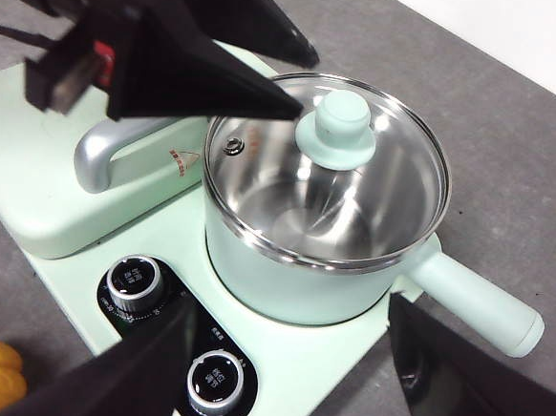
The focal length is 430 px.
Taking point (104, 32) as the reference, point (74, 306) is farther away by 13.1 centimetres.
distance from point (462, 46) to point (286, 119) is roughly 55.9 centimetres
Point (37, 267) sits 30.5 centimetres from the camera.
